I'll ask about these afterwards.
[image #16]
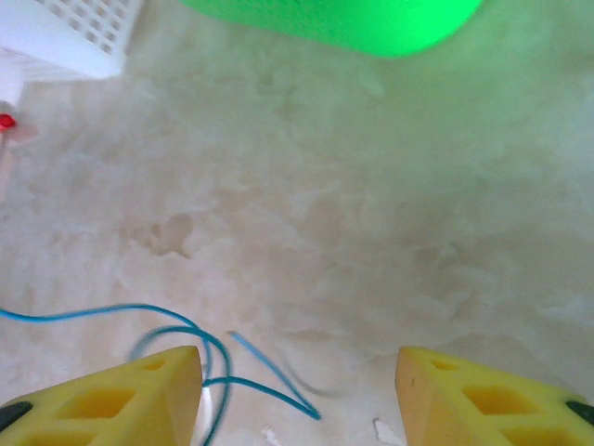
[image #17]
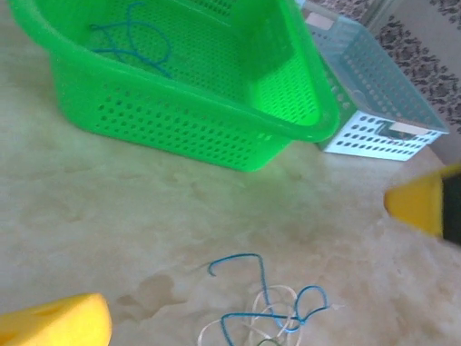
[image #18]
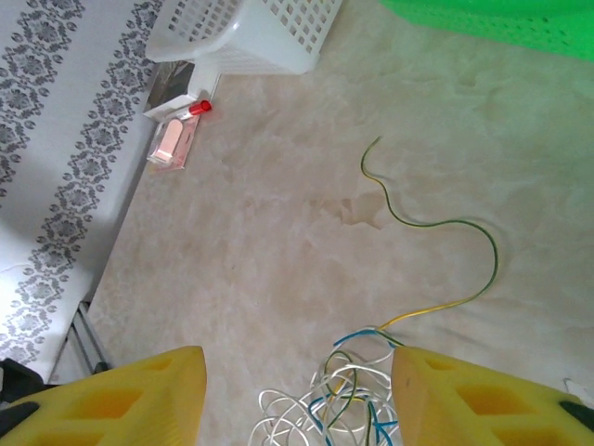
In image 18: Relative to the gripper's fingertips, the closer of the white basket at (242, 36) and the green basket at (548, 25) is the green basket.
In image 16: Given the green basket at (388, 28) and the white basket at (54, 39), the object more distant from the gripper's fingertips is the white basket.
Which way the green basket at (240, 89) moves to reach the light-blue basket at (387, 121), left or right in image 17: right.
